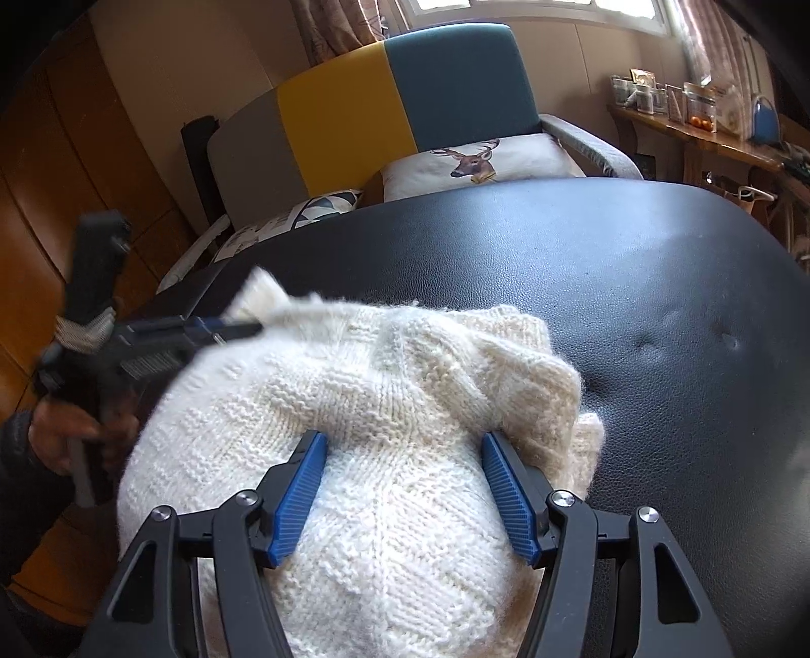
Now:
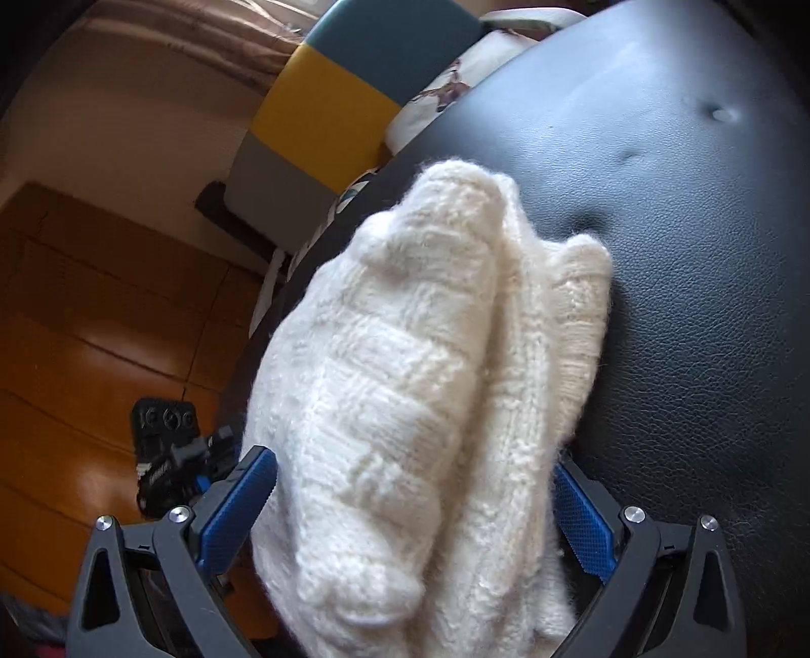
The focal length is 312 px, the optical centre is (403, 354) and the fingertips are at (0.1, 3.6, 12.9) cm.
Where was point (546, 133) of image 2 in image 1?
[580, 277]
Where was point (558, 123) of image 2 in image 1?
[594, 273]
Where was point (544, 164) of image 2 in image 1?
[571, 307]
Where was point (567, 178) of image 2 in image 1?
[589, 335]
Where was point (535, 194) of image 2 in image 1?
[556, 334]
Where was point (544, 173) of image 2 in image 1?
[569, 316]
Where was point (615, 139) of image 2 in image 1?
[639, 320]
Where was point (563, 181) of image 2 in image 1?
[584, 335]
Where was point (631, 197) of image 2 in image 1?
[637, 381]
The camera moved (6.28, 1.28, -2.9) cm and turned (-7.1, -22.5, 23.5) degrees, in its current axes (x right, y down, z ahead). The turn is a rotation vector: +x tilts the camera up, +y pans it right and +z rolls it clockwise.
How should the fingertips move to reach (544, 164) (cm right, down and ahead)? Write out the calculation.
Match in image 1: (571, 307)
Lens distortion: significant, but it mostly cancels in the depth
With the camera's turn undone = (571, 307) rotated by (7.1, 22.5, -23.5) degrees = (733, 118)
Disparity in x = 733 - 544 = 189 px
Pixels from centre = 733 - 403 = 330 px
Depth = (focal length · move right - pixels from centre · move ahead) / disparity = (312 · 6.28 - 330 · (-2.9)) / 189 = (1959.36 - (-957)) / 189 = 2916.36 / 189 = 15.4 cm
Right of the camera ≈ 8.9 cm
Down from the camera ≈ -12.0 cm
Offset = (right, down, depth) - fingertips = (8.9, -12.0, 15.4) - (0.1, 3.6, 12.9) = (8.8, -15.6, 2.5) cm
Between the fingers? no
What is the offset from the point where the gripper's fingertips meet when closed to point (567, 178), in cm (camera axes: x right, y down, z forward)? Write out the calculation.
Match in image 1: (589, 335)
Lens distortion: significant, but it mostly cancels in the depth
With the camera's turn undone = (589, 335) rotated by (7.1, 22.5, -23.5) degrees = (781, 139)
Disparity in x = 781 - 567 = 214 px
Pixels from centre = 781 - 403 = 378 px
Depth = (focal length · move right - pixels from centre · move ahead) / disparity = (312 · 6.28 - 378 · (-2.9)) / 214 = (1959.36 - (-1096.2)) / 214 = 3055.56 / 214 = 14.3 cm
Right of the camera ≈ 9.7 cm
Down from the camera ≈ -10.3 cm
Offset = (right, down, depth) - fingertips = (9.7, -10.3, 14.3) - (0.1, 3.6, 12.9) = (9.6, -13.9, 1.4) cm
Between the fingers? no
